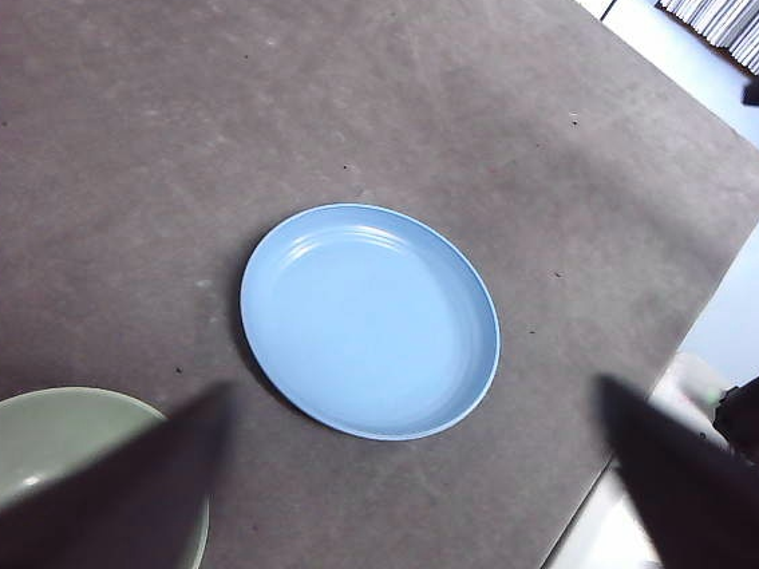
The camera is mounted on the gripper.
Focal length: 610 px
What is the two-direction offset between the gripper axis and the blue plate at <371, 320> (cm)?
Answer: 3.7 to the left / 14.6 down
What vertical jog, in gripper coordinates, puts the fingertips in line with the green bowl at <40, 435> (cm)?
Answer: 13.7 down
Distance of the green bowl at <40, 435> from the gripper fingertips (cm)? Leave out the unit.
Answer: 29.6
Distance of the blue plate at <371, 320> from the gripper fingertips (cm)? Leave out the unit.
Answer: 34.9
